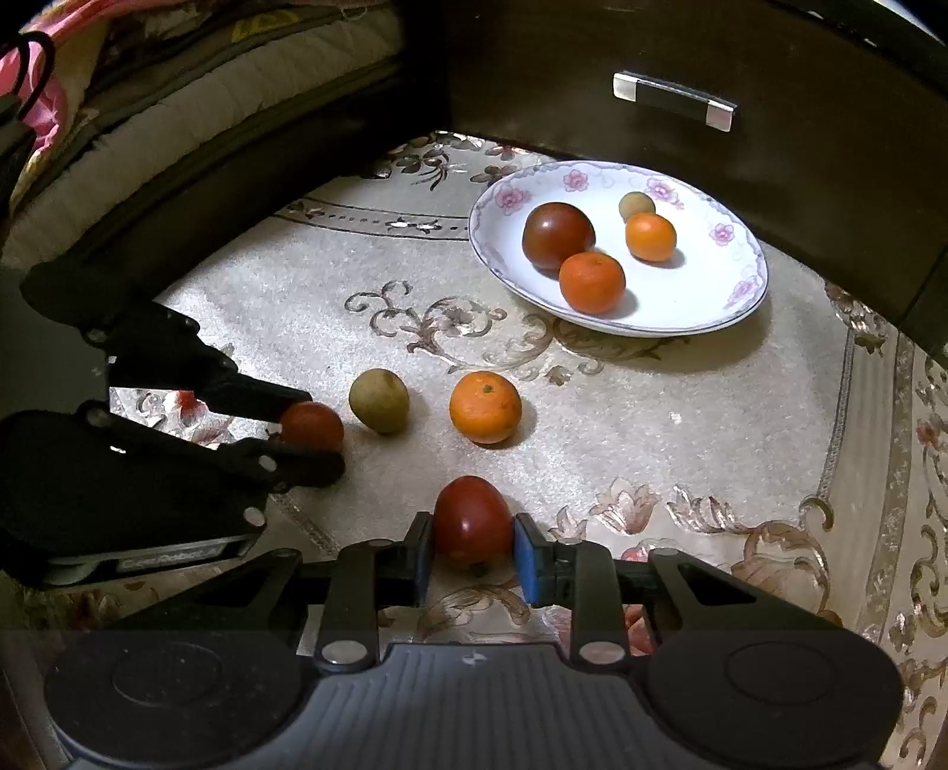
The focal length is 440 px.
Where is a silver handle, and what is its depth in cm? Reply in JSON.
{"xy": [630, 86], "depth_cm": 22.9}
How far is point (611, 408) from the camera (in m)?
0.20
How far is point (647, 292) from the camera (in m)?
0.23
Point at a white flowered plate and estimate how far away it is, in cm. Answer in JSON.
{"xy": [712, 284], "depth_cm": 22.9}
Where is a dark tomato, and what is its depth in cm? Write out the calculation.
Location: (472, 514)
Opposite edges: (473, 476), (473, 564)
Span in pixels = 564 - 476 = 88 px
Physical span ≈ 2.9 cm
Distance from the camera = focal length * physical span / span in pixels = 440 * 2.9 / 88 = 14.5 cm
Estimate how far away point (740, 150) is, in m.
0.22
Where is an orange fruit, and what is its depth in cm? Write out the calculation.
Location: (485, 407)
Opposite edges: (452, 391), (517, 424)
Span in pixels = sqrt((517 - 452)^2 + (424 - 391)^2) = 73 px
Physical span ≈ 3.1 cm
Distance from the camera = focal length * physical span / span in pixels = 440 * 3.1 / 73 = 18.7 cm
